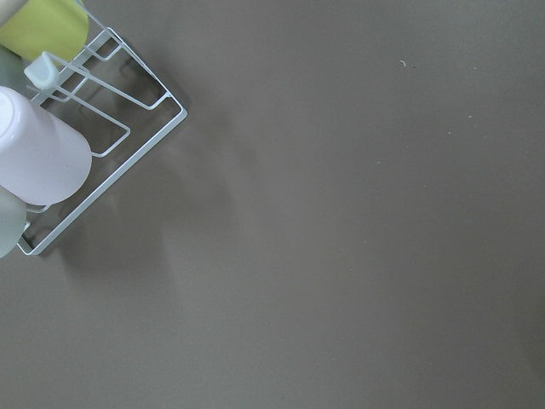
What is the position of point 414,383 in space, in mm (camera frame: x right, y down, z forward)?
(134, 168, 374)

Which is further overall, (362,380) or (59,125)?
(362,380)

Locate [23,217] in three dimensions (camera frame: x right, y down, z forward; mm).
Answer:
(-216, 9, 341)

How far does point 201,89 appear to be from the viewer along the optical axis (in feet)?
1.396

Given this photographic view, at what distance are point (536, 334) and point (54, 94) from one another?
0.549m

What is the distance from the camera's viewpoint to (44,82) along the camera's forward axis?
0.880 feet

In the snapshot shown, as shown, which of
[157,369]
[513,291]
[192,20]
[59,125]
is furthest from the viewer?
[192,20]

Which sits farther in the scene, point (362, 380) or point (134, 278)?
point (134, 278)

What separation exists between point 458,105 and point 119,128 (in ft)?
1.158

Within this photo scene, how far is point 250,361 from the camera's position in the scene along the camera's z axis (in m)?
0.395

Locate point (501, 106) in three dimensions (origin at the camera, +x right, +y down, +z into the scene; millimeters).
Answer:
(224, -99, 388)

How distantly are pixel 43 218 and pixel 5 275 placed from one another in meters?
0.076

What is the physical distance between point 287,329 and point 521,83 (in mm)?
334

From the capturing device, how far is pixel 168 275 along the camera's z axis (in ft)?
1.353

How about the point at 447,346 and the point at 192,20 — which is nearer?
the point at 447,346

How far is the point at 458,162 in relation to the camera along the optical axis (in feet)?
1.273

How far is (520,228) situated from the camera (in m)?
0.376

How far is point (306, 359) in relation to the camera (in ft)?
1.274

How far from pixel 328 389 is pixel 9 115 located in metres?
0.354

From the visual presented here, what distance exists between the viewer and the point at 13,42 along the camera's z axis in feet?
1.049

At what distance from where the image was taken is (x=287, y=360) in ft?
1.281

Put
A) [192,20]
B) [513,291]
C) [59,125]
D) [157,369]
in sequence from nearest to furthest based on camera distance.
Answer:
[59,125], [513,291], [157,369], [192,20]

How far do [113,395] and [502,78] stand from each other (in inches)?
19.95
